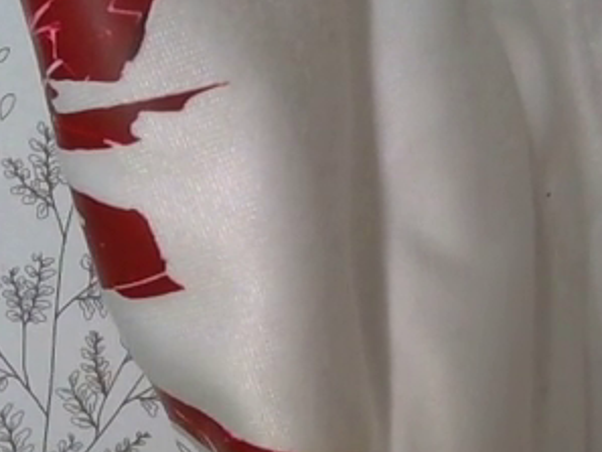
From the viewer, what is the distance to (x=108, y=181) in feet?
0.252

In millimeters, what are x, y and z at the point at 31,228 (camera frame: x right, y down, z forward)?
(-71, 1, 206)

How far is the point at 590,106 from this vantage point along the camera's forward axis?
217mm

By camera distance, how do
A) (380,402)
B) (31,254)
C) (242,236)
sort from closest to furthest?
(242,236) → (380,402) → (31,254)

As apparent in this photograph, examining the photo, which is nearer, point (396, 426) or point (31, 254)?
point (396, 426)

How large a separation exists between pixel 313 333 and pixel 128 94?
30 mm

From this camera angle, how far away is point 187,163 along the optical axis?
0.251 feet

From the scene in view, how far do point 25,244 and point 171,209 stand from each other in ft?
0.467

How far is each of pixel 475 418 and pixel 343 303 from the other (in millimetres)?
43

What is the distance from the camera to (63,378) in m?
0.209

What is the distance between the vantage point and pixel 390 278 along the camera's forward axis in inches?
4.44

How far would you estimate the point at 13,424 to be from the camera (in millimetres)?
208

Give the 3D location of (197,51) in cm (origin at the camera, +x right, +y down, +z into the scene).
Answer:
(-1.0, -1.7, 7.6)

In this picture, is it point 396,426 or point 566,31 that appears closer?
point 396,426

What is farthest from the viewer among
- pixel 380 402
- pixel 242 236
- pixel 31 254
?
pixel 31 254

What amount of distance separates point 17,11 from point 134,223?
150 mm

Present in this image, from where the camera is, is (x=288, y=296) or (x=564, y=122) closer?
(x=288, y=296)

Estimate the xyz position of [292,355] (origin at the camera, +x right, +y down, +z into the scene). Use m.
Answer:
(-0.001, 0.013, 0.079)

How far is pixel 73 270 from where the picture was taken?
20.8 centimetres

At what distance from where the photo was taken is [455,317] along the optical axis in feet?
0.393

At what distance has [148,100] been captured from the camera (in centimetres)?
7.5
